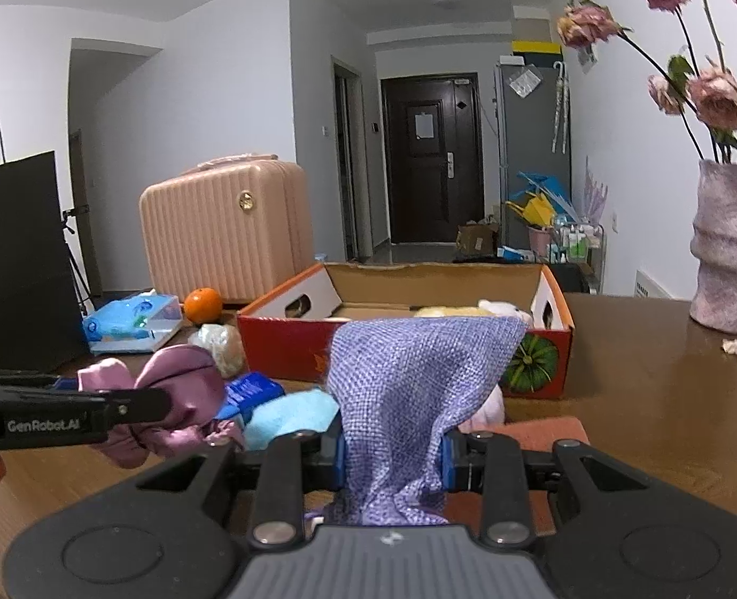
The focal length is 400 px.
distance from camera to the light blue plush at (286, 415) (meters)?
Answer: 0.283 m.
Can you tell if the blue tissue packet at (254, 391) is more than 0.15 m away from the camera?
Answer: Yes.
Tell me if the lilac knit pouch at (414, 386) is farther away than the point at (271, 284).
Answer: No.
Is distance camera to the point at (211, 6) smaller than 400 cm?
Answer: Yes.
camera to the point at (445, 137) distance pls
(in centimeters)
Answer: 444.2 cm.
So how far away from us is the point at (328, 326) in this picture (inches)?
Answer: 14.4 in.
